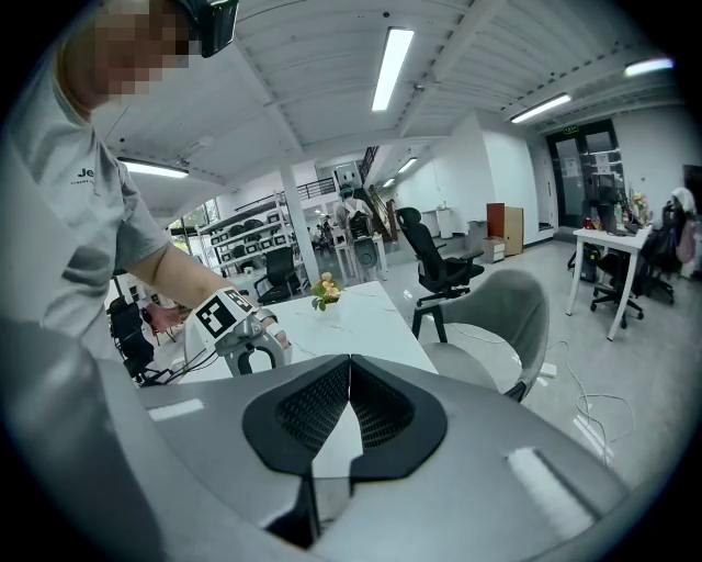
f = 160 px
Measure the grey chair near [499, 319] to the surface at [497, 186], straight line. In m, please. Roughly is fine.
3.2

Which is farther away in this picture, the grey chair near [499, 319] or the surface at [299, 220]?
surface at [299, 220]

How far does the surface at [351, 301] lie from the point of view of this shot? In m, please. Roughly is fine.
0.6

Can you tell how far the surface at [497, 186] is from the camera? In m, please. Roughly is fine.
2.2

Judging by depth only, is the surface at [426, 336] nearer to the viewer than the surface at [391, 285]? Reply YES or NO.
YES

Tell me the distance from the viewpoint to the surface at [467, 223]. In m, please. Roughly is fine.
2.8

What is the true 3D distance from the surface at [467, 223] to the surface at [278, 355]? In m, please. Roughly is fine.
3.7

